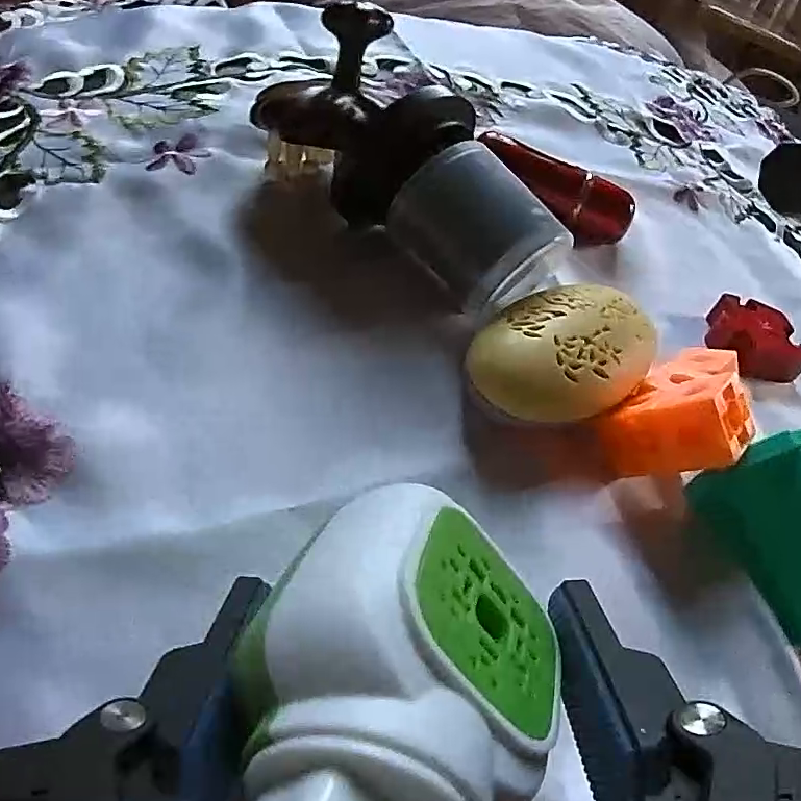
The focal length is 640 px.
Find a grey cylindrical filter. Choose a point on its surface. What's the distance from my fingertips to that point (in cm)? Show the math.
Where the fingertips would meet: pixel (407, 592), depth ≈ 13.1 cm
Grey cylindrical filter: pixel (464, 215), depth ≈ 17.8 cm
Ahead = object depth - fingertip depth = 17.8 - 13.1 = 4.7 cm
Right of the fingertips ≈ 1.6 cm
Down from the fingertips ≈ -9.5 cm
Total distance = √(ahead² + right² + down²) = √(4.7² + 1.6² + (-9.5)²) = 10.7 cm
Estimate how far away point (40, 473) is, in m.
0.128
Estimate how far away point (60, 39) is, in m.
0.251
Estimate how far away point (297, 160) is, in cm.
20.6
